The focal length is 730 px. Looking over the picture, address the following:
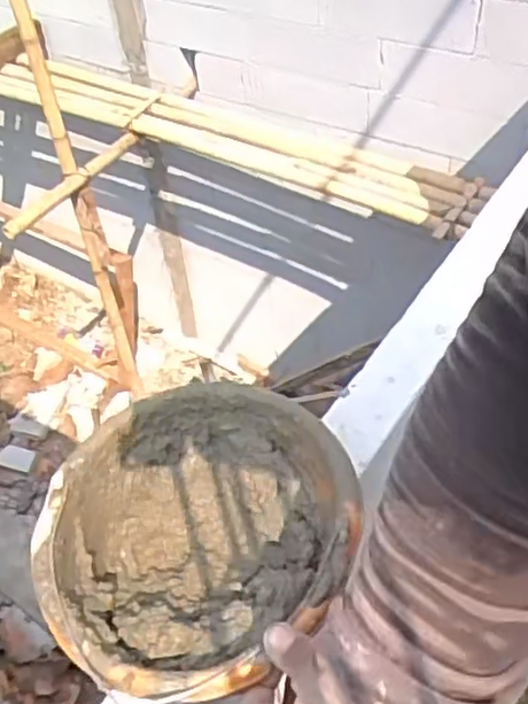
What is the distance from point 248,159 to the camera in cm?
283.5

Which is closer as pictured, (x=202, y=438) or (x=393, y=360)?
(x=202, y=438)

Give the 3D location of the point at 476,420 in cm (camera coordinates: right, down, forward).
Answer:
(10.2, 3.3, 35.5)

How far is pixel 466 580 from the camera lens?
0.353 m

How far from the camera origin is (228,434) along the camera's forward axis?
0.657 metres

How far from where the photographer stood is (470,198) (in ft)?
8.547

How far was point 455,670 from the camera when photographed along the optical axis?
353mm

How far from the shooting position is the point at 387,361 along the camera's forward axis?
2.945 feet

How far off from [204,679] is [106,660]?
0.226 feet

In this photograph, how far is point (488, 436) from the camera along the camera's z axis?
1.166 ft

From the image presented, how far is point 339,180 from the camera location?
265.2 cm

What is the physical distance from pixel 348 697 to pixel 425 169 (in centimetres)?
261.8

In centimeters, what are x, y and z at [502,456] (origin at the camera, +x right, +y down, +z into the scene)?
(11.4, 5.0, 35.5)

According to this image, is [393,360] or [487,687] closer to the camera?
[487,687]

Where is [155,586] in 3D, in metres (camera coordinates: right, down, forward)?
(-0.092, 0.197, 0.620)

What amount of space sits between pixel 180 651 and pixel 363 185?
7.651 feet

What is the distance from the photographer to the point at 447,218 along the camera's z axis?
2.487 meters

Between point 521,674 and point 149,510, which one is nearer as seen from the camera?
point 521,674

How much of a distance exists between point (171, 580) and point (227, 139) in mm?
2468

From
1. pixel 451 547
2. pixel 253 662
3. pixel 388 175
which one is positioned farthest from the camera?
pixel 388 175

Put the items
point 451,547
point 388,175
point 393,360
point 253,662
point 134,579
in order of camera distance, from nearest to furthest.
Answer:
point 451,547, point 253,662, point 134,579, point 393,360, point 388,175

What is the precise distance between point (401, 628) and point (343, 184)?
2.439m

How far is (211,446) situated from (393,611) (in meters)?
0.333
